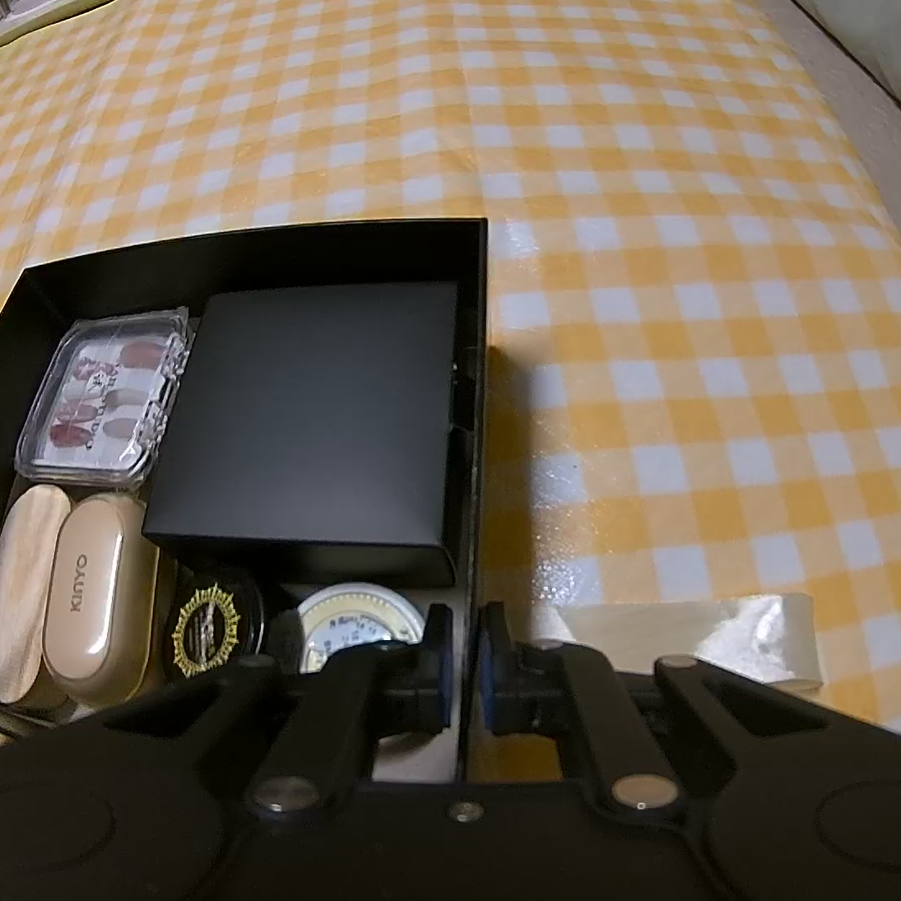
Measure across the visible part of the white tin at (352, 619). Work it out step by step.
Actual size ≈ 3.5 cm
Endpoints: (301, 635), (410, 603)
Size in pixels = √((410 - 301)² + (635 - 603)²) = 114 px
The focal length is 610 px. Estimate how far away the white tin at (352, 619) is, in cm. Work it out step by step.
Distance from the camera = focal length × actual size / size in pixels = 610 × 3.5 / 114 = 18.7 cm
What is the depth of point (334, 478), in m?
0.176
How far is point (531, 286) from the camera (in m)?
0.253
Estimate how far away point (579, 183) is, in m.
0.278
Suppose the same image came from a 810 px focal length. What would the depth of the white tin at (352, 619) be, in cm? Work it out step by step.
Distance from the camera = focal length × actual size / size in pixels = 810 × 3.5 / 114 = 24.9 cm
